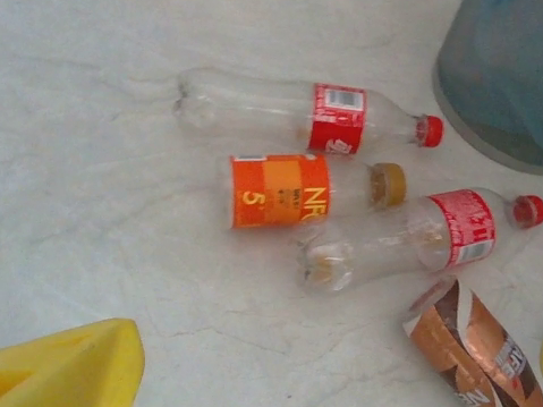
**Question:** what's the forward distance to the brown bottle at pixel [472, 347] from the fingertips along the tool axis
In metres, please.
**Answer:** 0.156

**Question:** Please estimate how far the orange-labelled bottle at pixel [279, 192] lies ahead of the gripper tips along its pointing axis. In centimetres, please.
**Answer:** 23.0

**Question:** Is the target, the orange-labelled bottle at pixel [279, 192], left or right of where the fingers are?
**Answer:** left

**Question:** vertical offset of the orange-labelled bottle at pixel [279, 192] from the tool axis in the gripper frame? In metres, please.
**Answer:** down 0.087

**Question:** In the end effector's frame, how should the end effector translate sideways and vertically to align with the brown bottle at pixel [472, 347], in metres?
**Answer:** right 0.093, down 0.170

